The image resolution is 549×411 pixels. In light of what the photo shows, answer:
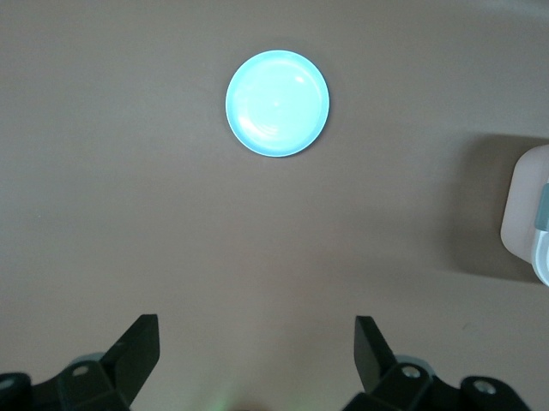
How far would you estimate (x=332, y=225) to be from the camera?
2.057 feet

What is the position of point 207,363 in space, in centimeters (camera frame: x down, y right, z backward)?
(32.3, -14.6, -69.1)

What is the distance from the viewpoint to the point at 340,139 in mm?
604

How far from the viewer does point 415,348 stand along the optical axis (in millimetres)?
643

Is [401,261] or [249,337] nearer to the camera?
[401,261]

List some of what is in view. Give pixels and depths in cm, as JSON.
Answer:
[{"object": "blue plate", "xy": [276, 103], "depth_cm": 60.0}]

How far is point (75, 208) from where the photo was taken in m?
0.67

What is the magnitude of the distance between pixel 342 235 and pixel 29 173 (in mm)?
642

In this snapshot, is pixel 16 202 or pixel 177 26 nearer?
pixel 177 26

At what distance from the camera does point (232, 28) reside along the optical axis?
1.957ft

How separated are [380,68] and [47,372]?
3.069 ft

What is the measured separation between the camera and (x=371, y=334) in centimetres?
13.1

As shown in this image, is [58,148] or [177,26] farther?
[58,148]

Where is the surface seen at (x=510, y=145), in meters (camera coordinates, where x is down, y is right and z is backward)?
(-0.112, 0.409, -0.577)

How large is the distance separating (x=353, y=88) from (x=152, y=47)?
1.247 feet

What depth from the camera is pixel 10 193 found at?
683 millimetres

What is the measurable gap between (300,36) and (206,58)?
17.6 centimetres

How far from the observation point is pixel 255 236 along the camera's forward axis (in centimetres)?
64.4
